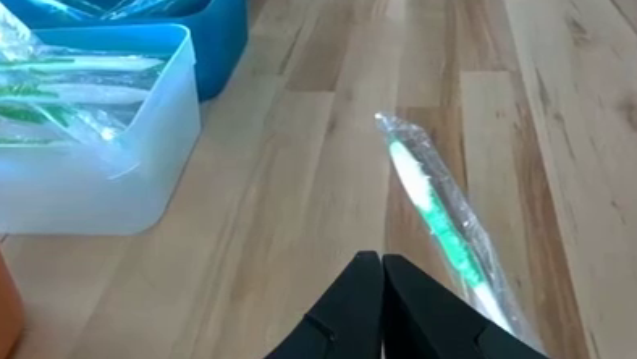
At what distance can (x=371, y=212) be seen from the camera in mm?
291

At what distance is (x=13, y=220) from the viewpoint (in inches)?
11.60

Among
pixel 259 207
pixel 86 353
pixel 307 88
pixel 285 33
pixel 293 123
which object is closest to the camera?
pixel 86 353

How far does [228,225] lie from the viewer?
29.4cm

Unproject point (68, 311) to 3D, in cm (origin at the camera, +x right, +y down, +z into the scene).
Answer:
(-12.3, 6.5, 25.8)

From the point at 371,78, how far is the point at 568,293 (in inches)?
8.75

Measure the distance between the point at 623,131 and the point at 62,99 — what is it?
0.341 metres

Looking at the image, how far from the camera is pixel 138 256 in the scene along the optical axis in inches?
11.09

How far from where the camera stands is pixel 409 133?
0.342 m

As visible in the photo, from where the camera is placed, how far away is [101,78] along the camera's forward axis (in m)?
0.322

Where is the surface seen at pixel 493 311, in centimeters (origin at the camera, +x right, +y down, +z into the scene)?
(7.8, 5.9, 22.9)

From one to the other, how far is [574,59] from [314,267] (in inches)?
10.77

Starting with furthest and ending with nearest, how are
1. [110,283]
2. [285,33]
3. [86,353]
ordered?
[285,33] > [110,283] > [86,353]

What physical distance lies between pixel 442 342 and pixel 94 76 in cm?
30.7

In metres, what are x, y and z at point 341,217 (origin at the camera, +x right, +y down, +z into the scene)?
(0.013, 0.021, 0.290)

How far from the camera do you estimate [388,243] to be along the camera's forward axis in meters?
0.271

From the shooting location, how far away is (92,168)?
25.3 cm

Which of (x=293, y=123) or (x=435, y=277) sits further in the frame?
(x=293, y=123)

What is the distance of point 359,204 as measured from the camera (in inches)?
11.67

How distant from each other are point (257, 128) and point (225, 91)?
0.061 metres

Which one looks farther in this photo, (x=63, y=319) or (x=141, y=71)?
(x=141, y=71)

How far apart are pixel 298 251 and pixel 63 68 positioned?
0.596 ft

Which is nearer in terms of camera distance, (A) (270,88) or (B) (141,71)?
(B) (141,71)
